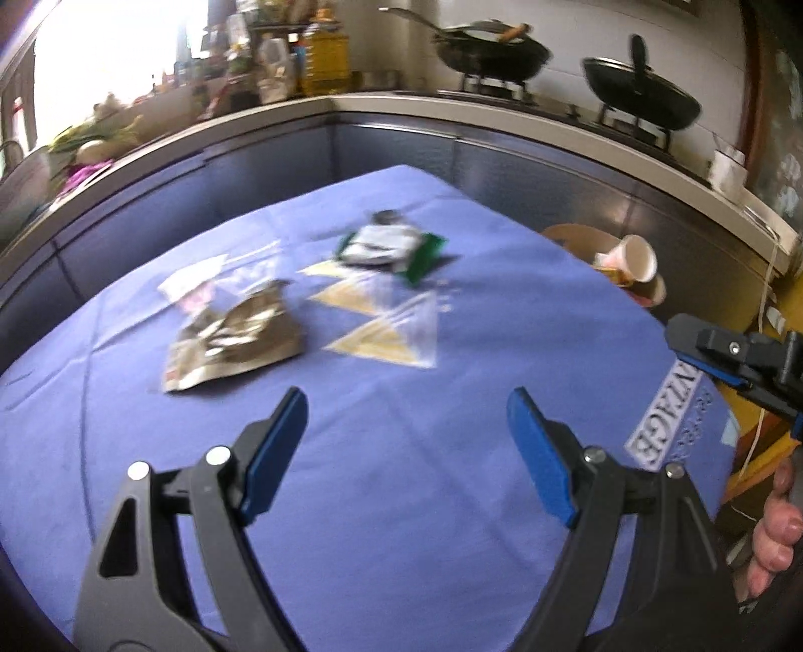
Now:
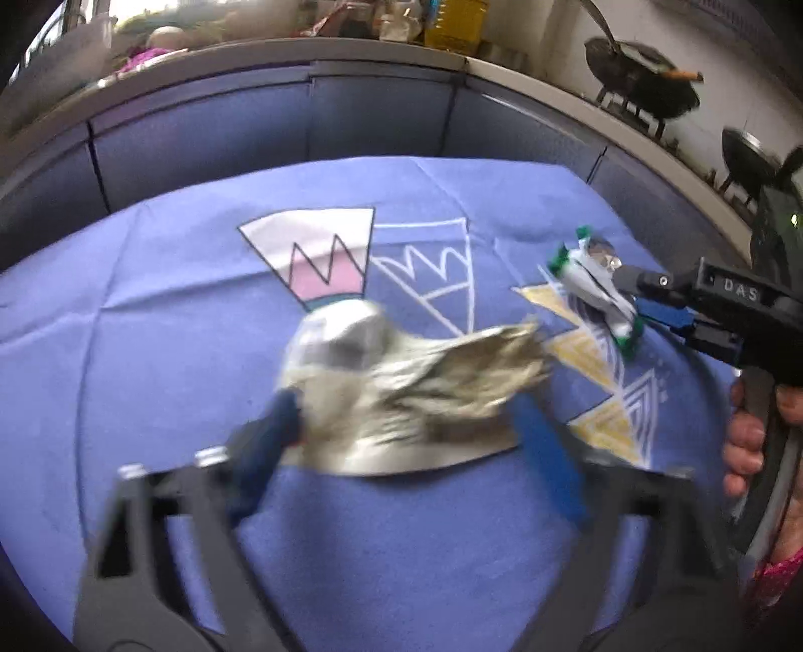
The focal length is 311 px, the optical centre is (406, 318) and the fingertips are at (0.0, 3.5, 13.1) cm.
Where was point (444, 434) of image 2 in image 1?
[234, 357]
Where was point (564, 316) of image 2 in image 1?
[333, 276]
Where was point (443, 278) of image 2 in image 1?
[253, 279]
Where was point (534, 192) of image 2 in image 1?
[351, 198]
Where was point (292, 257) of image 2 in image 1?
[182, 294]
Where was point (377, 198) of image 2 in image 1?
[231, 245]
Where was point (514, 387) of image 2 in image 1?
[265, 321]
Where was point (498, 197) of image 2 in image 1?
[316, 213]
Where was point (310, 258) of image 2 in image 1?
[190, 291]
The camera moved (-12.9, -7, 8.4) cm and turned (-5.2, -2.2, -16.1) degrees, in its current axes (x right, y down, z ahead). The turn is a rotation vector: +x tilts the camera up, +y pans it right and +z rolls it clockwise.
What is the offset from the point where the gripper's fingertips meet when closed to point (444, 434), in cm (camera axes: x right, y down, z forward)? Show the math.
In image 1: (234, 357)
Lens distortion: too large to triangulate
Depth ≈ 11.6 cm
Right of the camera ≈ 1.5 cm
Down from the camera ≈ 4.6 cm
From the fingertips = (right, down, depth) − fingertips = (1.5, 4.6, 11.6) − (0.0, 3.5, 13.1) = (1.5, 1.1, -1.5) cm
Between the fingers? yes
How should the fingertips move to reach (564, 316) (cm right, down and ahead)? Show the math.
In image 1: (333, 276)
Lens distortion: too large to triangulate
Depth ≈ 16.6 cm
Right of the camera ≈ 9.3 cm
Down from the camera ≈ -0.1 cm
From the fingertips = (right, down, depth) − fingertips = (9.3, -0.1, 16.6) − (0.0, 3.5, 13.1) = (9.3, -3.6, 3.5) cm
Between the fingers? no
